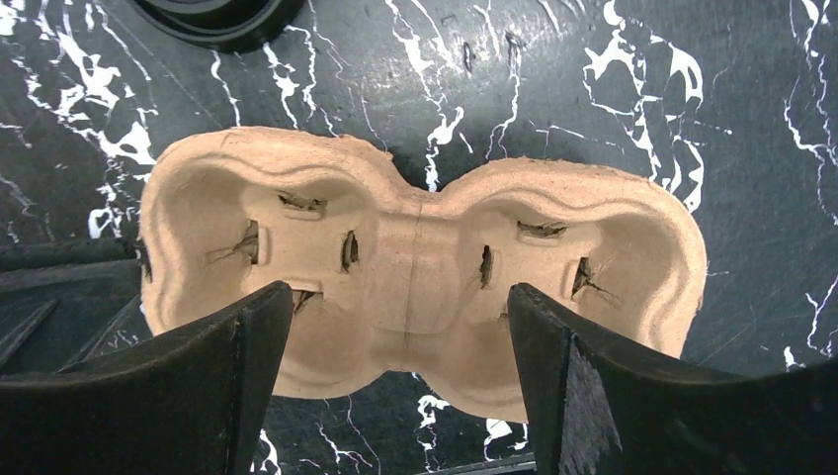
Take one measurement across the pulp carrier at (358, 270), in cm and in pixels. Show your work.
Real size: about 21.3 cm
Endpoints: (146, 247), (698, 309)
Size in pixels = sqrt((698 - 146)^2 + (309 - 247)^2) = 555 px
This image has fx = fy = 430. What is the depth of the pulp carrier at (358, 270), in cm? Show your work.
Depth = focal length * real size / size in pixels = 430 * 21.3 / 555 = 16.5 cm
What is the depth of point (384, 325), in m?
0.168
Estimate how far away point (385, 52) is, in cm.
20.4
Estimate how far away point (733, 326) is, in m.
0.232
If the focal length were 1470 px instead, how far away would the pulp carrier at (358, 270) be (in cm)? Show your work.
Depth = focal length * real size / size in pixels = 1470 * 21.3 / 555 = 56.4 cm
